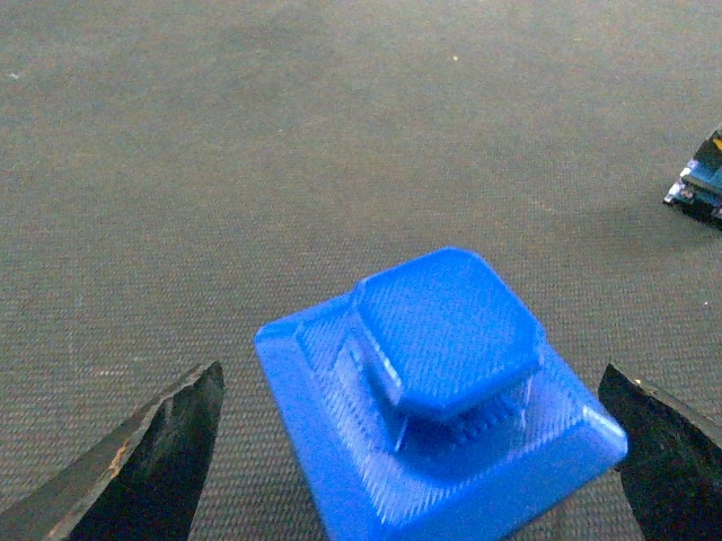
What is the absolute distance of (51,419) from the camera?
0.140 metres

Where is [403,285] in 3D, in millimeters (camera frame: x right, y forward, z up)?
(5, 76, -1)

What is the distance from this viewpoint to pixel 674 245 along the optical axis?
0.192m

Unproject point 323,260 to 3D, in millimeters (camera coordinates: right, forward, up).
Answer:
(-20, 184, 9)

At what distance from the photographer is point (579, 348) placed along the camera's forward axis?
15.8cm

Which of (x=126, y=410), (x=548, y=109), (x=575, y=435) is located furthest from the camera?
(x=548, y=109)

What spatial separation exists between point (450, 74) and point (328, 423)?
28.6cm

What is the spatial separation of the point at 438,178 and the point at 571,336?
100mm

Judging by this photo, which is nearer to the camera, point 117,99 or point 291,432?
point 291,432

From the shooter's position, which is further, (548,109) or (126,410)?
(548,109)

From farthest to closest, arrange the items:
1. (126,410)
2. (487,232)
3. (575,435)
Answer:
(487,232) > (126,410) > (575,435)

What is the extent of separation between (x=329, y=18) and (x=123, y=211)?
0.839 ft

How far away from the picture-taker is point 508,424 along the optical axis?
7.1cm

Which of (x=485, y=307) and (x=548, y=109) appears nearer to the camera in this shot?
(x=485, y=307)

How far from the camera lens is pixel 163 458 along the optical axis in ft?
0.255

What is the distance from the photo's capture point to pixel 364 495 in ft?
0.212

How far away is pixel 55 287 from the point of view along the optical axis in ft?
0.574

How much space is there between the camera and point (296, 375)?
0.261ft

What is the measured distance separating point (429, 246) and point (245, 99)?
16.0 cm

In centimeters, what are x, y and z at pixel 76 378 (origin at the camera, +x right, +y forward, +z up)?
(-9.7, 15.0, -3.2)

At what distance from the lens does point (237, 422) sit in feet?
0.456

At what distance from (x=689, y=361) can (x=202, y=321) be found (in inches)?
6.72

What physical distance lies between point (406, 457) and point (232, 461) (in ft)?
0.269
